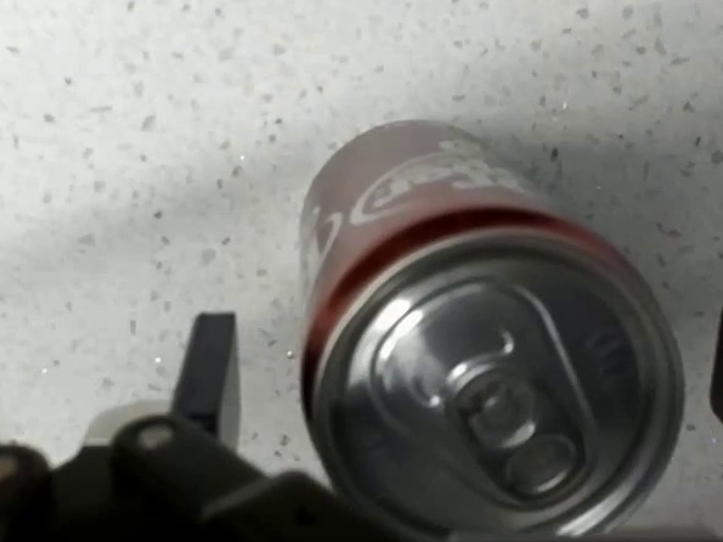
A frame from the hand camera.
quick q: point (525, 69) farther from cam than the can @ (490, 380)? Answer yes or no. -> Yes
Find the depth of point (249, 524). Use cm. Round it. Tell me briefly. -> The picture puts point (249, 524) at a depth of 9 centimeters.
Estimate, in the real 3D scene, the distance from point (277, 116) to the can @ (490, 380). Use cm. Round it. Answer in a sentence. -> The 3D distance between point (277, 116) and the can @ (490, 380) comes to 10 centimeters.
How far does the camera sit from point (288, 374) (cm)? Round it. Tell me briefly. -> The range from the camera to point (288, 374) is 23 centimeters.
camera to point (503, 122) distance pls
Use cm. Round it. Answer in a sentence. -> Relative to the camera, point (503, 122) sits at a depth of 22 centimeters.
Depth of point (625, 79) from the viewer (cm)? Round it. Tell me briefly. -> The distance from the camera to point (625, 79) is 22 centimeters.
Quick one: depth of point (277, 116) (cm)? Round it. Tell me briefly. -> The distance from the camera to point (277, 116) is 21 centimeters.
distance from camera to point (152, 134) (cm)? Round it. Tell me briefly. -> Point (152, 134) is at a depth of 21 centimeters.
